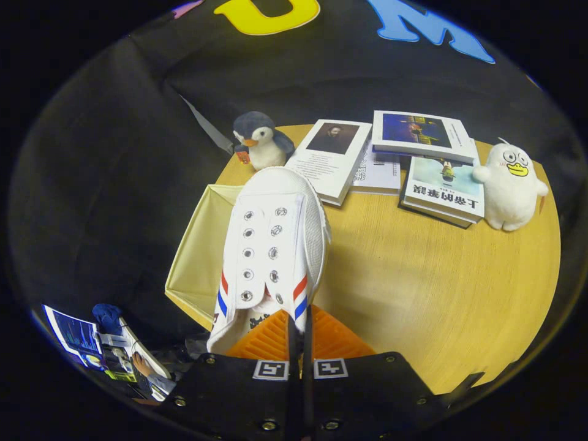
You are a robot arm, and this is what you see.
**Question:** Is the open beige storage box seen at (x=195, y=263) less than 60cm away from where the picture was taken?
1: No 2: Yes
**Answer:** 2

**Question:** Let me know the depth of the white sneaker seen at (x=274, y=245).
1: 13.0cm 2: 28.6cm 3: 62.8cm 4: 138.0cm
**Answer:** 1

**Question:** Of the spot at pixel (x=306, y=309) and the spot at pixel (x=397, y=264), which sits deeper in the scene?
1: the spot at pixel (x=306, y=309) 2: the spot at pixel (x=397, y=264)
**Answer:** 2

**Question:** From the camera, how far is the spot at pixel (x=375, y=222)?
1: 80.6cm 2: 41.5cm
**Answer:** 2

